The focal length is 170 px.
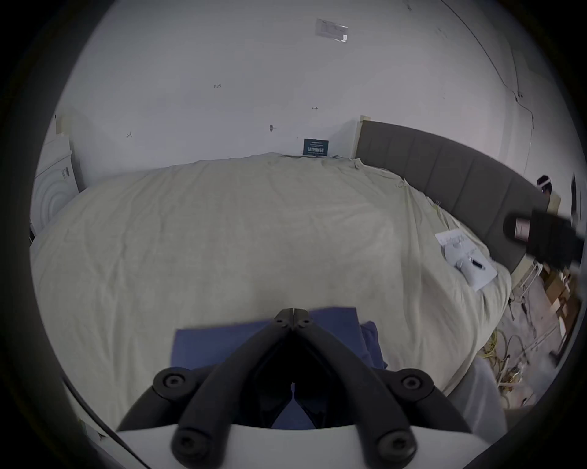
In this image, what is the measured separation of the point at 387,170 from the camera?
0.763 meters

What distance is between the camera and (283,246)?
330 millimetres

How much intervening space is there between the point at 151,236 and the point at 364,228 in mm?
501

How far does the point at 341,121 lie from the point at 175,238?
1194 millimetres

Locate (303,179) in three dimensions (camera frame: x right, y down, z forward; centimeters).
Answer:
(3.4, -20.8, 62.4)

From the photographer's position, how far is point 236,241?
12.88 inches

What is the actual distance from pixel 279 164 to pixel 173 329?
78.7 cm

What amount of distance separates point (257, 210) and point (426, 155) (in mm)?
708

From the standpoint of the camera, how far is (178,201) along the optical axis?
1.424 feet

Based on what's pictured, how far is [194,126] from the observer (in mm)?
804

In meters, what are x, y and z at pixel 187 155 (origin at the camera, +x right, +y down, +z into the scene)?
(-0.680, -0.508, 0.894)

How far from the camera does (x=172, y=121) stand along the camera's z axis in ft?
2.407

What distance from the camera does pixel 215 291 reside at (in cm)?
23.7

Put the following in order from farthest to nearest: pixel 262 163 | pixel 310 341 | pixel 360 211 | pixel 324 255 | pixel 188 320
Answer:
pixel 262 163, pixel 360 211, pixel 324 255, pixel 188 320, pixel 310 341

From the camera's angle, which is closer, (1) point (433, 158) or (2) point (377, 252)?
(2) point (377, 252)

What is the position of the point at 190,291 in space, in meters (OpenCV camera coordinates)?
(-0.160, 0.086, 0.227)

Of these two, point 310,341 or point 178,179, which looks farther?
point 178,179

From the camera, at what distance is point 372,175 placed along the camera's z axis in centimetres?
74.5

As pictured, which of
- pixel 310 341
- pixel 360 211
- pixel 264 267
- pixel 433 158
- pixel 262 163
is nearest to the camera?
pixel 310 341

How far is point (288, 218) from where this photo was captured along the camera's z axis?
403 millimetres

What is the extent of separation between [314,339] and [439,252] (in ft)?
1.501

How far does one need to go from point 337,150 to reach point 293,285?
1.145 metres

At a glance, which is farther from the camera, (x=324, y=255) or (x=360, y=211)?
(x=360, y=211)
